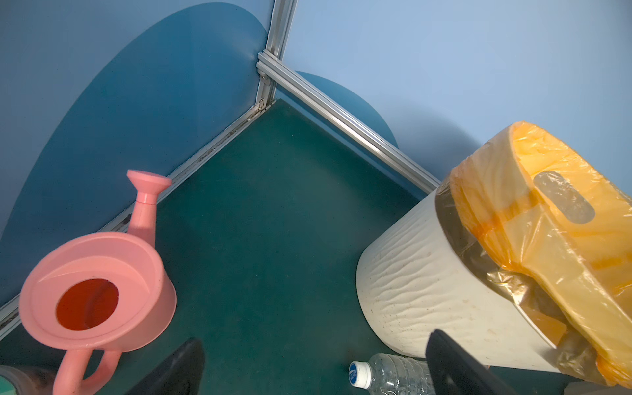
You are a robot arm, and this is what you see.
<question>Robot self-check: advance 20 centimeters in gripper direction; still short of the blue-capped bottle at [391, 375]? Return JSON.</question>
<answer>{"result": false}</answer>
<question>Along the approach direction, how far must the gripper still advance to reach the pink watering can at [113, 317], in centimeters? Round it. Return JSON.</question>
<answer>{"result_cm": 7}</answer>
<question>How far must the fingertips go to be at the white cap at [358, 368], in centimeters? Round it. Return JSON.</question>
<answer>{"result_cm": 28}</answer>
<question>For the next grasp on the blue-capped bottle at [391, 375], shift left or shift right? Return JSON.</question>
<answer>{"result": "right"}</answer>
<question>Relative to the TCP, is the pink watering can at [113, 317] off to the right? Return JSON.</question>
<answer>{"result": false}</answer>
